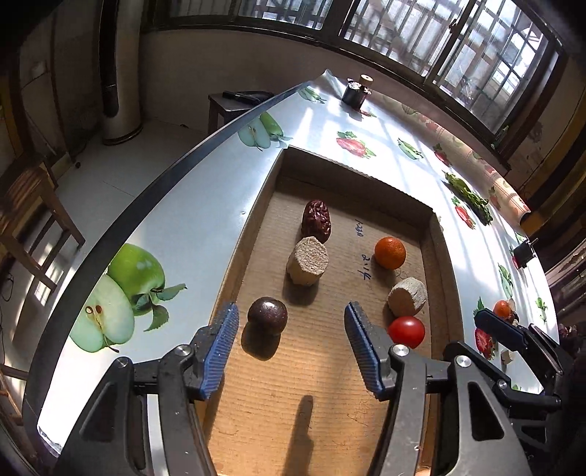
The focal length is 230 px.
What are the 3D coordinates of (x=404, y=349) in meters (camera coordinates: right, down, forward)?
(0.044, 0.040, 0.073)

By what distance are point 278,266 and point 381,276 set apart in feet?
0.32

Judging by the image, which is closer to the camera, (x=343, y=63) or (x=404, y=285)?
(x=404, y=285)

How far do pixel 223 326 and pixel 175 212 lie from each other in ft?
0.36

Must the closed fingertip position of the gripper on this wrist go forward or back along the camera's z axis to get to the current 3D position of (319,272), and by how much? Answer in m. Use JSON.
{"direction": "forward", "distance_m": 0.030}

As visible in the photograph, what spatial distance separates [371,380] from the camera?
70 mm

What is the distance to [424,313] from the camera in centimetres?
19.2

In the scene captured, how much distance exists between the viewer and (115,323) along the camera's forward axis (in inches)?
4.30

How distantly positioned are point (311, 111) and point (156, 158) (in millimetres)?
1239

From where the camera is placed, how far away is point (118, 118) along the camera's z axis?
1011mm

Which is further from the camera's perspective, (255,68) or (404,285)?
(255,68)

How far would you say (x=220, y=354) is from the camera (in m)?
0.08

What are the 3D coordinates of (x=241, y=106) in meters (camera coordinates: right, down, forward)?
(-0.227, -0.638, 0.863)

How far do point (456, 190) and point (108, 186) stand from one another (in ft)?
5.18

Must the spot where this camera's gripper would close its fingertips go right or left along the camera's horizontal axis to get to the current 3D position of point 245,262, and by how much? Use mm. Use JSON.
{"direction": "left", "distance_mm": 34}

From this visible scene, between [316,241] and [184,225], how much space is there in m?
0.10

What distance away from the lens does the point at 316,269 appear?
0.16 meters

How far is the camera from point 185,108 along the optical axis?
48.40 inches

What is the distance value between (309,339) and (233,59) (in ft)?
4.61

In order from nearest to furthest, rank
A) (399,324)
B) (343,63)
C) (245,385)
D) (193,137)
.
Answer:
(245,385) < (399,324) < (343,63) < (193,137)

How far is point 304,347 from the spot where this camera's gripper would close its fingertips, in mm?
40

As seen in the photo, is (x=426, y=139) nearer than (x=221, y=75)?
Yes

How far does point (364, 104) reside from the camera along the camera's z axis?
0.50 meters

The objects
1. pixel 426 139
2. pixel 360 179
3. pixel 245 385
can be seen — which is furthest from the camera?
pixel 426 139

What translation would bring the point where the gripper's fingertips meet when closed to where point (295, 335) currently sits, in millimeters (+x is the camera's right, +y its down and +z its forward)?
(2, 28, 19)

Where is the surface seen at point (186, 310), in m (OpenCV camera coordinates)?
(-0.073, 0.044, 0.139)

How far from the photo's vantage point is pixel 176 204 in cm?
16.1
